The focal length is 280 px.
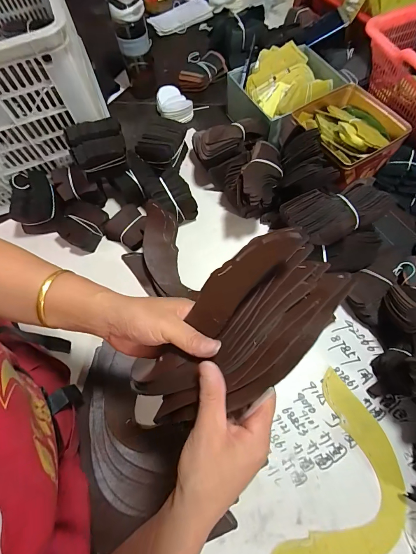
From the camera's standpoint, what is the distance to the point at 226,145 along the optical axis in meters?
0.588

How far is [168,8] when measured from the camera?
97.6 centimetres

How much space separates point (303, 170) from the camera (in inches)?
19.91

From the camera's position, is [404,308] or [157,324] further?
[404,308]

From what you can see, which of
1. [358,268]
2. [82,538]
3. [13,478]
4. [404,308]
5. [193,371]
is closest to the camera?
[13,478]

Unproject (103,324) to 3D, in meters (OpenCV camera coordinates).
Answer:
(-0.103, 0.047, 0.278)

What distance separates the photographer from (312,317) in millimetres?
259

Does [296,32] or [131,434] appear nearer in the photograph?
[131,434]

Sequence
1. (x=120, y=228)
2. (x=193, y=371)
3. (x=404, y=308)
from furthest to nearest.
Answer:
(x=120, y=228)
(x=404, y=308)
(x=193, y=371)

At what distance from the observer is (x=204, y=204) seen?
66.7 cm

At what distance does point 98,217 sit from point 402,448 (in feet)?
2.326

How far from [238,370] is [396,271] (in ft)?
1.571

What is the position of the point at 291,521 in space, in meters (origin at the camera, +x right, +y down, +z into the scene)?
(0.128, 0.374, 0.431)

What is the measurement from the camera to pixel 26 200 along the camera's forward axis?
0.586 meters

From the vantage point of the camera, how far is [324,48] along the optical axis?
2.673 feet

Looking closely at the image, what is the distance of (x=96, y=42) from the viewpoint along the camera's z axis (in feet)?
3.635

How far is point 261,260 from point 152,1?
117.6cm

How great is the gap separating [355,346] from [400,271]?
0.182 metres

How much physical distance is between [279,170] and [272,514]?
0.587m

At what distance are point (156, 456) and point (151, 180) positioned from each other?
51.1 cm

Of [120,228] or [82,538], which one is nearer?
[82,538]

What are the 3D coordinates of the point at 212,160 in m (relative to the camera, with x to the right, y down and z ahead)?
(0.009, -0.247, 0.598)

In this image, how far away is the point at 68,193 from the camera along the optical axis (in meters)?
0.598
